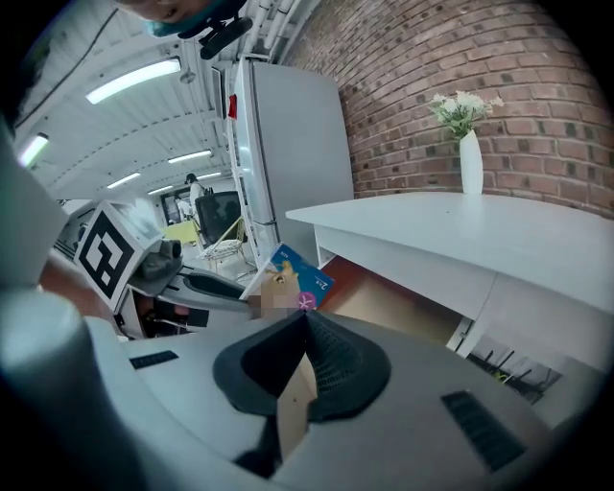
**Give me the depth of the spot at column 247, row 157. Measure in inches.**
23.2 inches, roughly.

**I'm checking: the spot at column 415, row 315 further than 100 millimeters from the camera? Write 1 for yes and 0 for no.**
1

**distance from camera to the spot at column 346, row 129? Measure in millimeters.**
Roughly 761 millimeters.

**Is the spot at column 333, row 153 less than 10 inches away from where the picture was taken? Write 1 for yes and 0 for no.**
0

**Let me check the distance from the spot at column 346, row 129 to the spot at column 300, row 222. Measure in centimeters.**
I'd say 66.6 centimeters.

